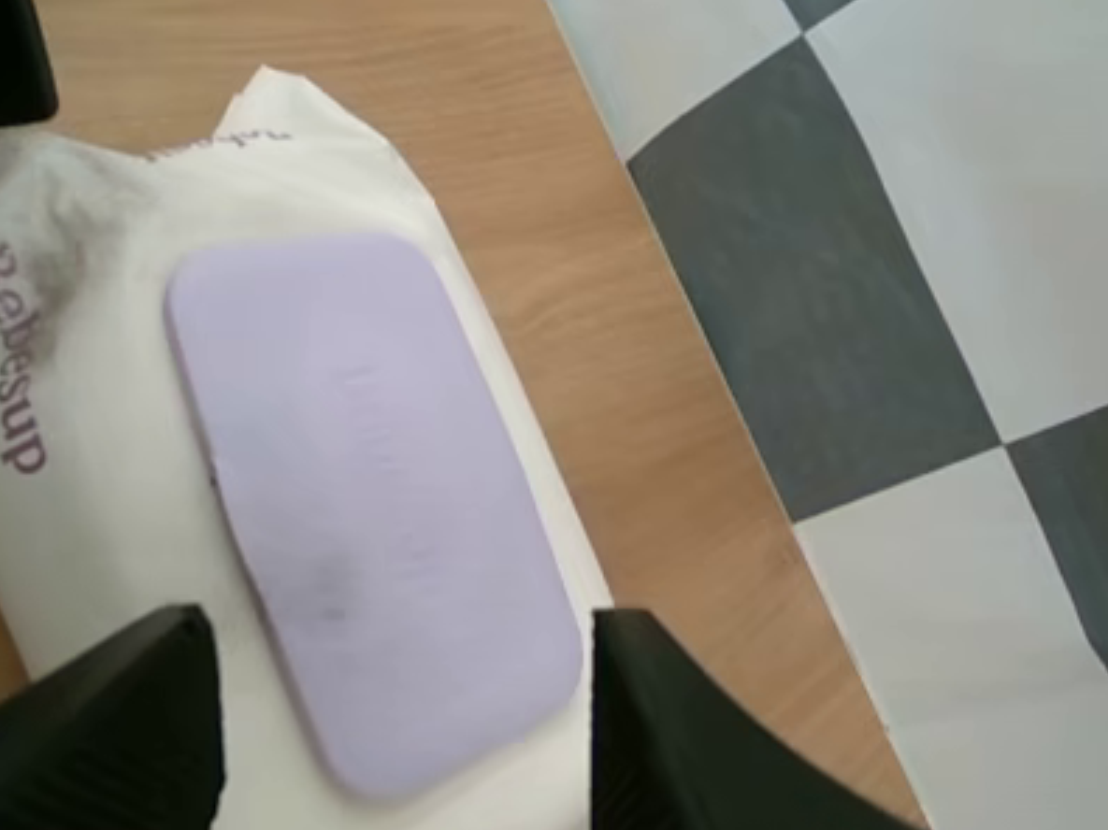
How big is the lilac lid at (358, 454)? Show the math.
Physical size ≈ 10.8 cm
Edge pixels: (279, 246), (475, 759)
Size in the image = √((475 - 279)² + (759 - 246)²) = 549 px
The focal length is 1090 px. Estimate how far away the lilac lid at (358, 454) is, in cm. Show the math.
Depth = focal length · physical size / size in the image = 1090 · 10.8 / 549 = 21.4 cm
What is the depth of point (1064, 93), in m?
0.313
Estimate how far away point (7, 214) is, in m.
0.210
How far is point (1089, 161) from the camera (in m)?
0.309
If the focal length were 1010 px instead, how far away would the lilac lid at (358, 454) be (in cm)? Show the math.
Depth = focal length · physical size / size in the image = 1010 · 10.8 / 549 = 19.9 cm
